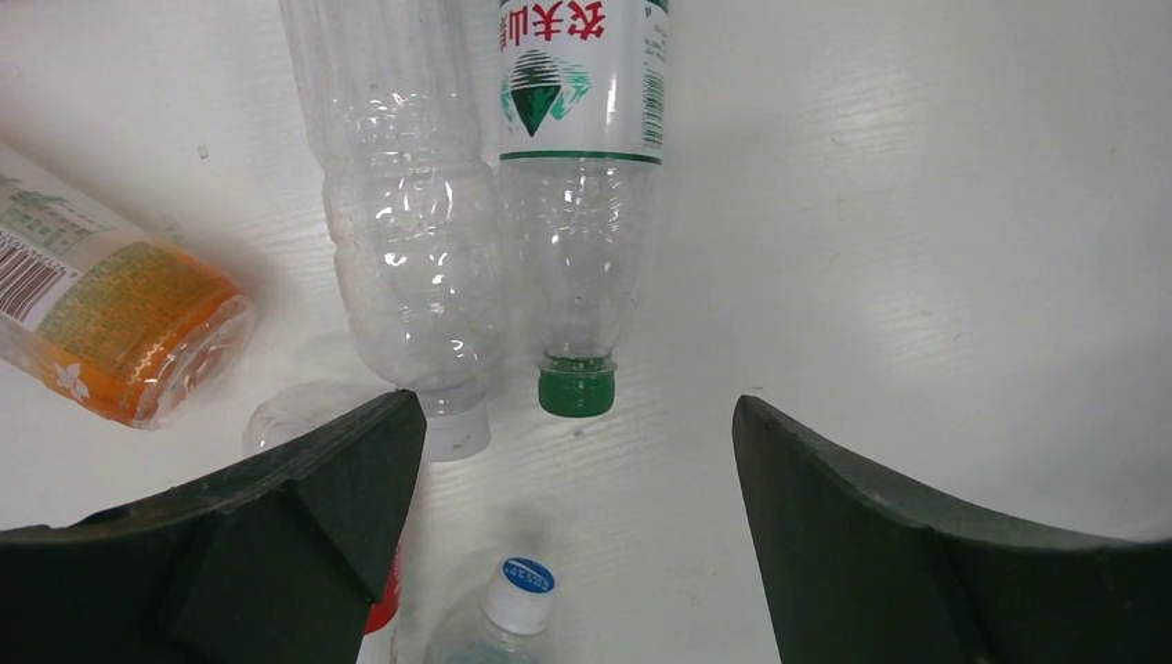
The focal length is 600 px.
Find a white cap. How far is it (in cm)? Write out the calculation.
Pixel: (518, 594)
Edge pixels: (505, 630), (538, 563)
Span in pixels = √((538 - 505)² + (630 - 563)²) = 75 px
Physical span ≈ 3.1 cm
Depth = focal length · physical span / span in pixels = 600 · 3.1 / 75 = 24.8 cm
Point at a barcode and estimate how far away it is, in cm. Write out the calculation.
Pixel: (653, 82)
Edge pixels: (652, 147), (655, 71)
Span in pixels = √((655 - 652)² + (147 - 71)²) = 76 px
Physical span ≈ 2.6 cm
Depth = focal length · physical span / span in pixels = 600 · 2.6 / 76 = 20.5 cm
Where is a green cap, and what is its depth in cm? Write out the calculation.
Pixel: (575, 383)
Edge pixels: (538, 387), (614, 387)
Span in pixels = 614 - 538 = 76 px
Physical span ≈ 3.1 cm
Depth = focal length · physical span / span in pixels = 600 · 3.1 / 76 = 24.5 cm
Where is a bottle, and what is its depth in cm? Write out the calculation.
Pixel: (380, 62)
Edge pixels: (332, 237), (498, 202)
Span in pixels = √((498 - 332)² + (237 - 202)²) = 170 px
Physical span ≈ 6.0 cm
Depth = focal length · physical span / span in pixels = 600 · 6.0 / 170 = 21.2 cm
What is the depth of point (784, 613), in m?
0.109
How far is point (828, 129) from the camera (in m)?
0.275
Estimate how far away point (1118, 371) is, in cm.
31.9
